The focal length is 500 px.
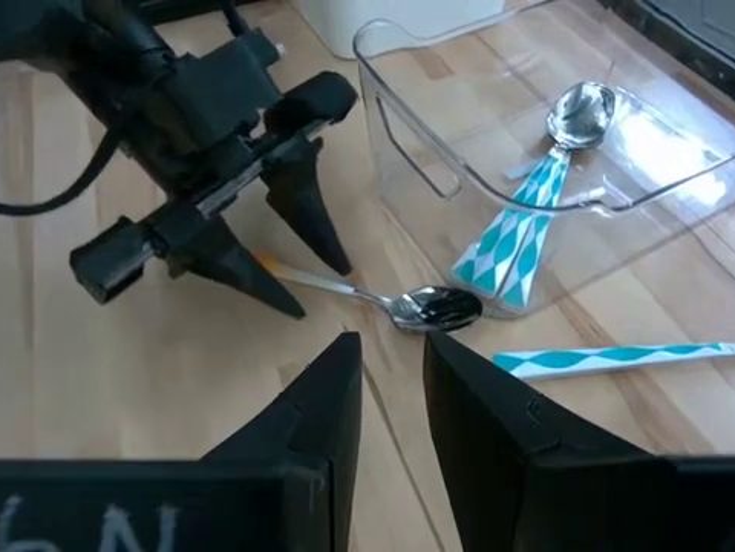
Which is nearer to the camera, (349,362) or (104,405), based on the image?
(349,362)

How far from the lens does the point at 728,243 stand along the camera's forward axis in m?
0.320

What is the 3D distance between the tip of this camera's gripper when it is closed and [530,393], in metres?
0.036

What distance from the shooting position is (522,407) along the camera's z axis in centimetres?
7.3

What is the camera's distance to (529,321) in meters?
0.290

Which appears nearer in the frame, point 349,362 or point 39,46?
point 349,362

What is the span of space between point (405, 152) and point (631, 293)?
0.182 metres

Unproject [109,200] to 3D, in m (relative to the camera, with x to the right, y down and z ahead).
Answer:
(-0.187, -0.055, 0.356)

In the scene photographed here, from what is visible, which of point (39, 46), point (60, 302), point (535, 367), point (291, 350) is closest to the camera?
point (39, 46)

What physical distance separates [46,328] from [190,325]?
0.290ft

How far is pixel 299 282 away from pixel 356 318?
0.044m

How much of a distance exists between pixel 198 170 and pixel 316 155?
6.8cm

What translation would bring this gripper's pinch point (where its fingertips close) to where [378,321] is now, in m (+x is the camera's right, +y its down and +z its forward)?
(-0.001, 0.009, 0.184)

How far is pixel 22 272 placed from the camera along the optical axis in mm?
319

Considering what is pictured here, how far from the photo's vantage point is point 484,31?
472 millimetres

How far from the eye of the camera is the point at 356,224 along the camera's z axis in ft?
1.105

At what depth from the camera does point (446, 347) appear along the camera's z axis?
0.098m

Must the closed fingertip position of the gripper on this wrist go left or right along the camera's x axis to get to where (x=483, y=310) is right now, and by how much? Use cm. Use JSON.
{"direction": "right", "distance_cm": 6.0}

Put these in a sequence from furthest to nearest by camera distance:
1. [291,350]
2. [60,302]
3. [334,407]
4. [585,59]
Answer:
[585,59] > [60,302] > [291,350] > [334,407]

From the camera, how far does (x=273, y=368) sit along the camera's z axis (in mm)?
277

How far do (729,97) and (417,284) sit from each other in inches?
12.39

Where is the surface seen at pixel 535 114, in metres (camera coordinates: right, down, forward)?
(0.133, -0.129, 0.398)

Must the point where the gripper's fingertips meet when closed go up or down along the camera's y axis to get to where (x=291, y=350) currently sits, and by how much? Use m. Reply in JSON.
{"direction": "down", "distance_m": 0.025}

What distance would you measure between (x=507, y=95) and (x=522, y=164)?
8.4 centimetres

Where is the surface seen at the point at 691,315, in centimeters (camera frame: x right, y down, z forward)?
(18.7, 2.3, 29.1)

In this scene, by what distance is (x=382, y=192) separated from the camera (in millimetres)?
353

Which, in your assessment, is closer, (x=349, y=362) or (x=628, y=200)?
(x=349, y=362)
